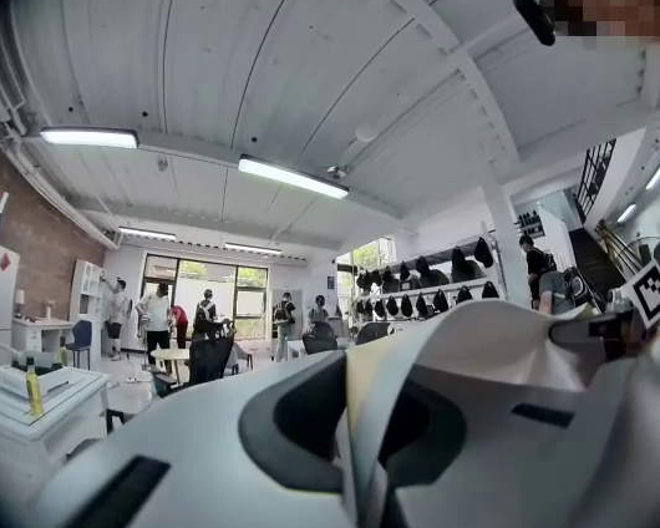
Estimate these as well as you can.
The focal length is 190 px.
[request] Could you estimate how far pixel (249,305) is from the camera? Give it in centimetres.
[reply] About 419.6 centimetres.
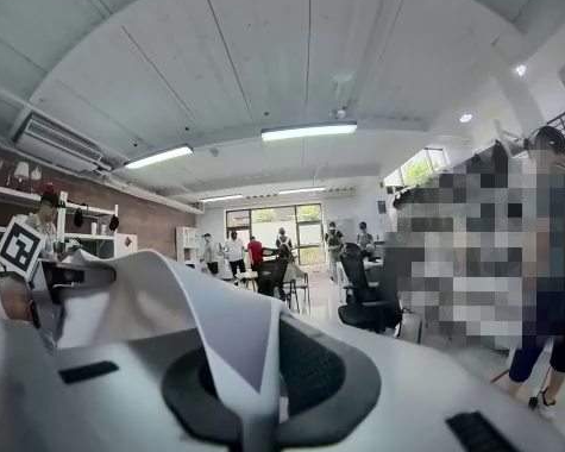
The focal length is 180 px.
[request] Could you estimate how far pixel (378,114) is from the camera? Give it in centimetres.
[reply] About 211.6 centimetres.
